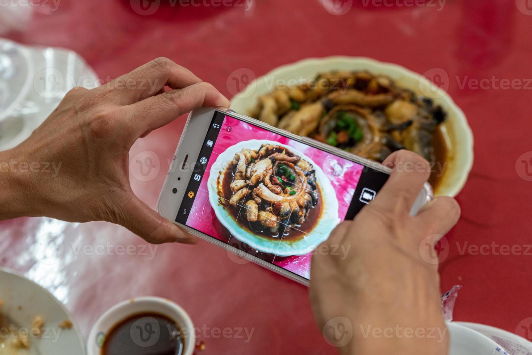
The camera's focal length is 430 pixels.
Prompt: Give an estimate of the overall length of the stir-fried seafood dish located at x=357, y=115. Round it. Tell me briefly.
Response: Looks like 17 cm.

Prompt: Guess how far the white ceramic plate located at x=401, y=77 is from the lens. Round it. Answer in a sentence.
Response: The depth is 39 cm.

